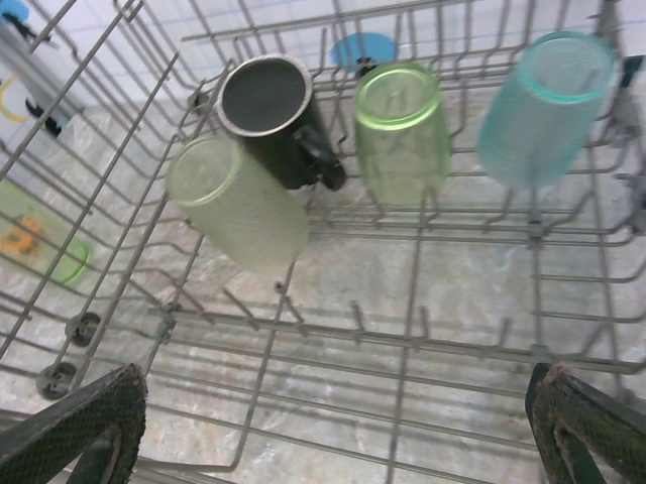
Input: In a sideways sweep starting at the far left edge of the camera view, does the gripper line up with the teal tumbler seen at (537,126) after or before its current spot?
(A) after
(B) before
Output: A
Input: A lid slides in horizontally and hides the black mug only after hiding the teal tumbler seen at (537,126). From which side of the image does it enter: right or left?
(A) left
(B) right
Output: B
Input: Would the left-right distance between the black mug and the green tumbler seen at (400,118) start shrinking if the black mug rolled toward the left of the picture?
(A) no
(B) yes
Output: A
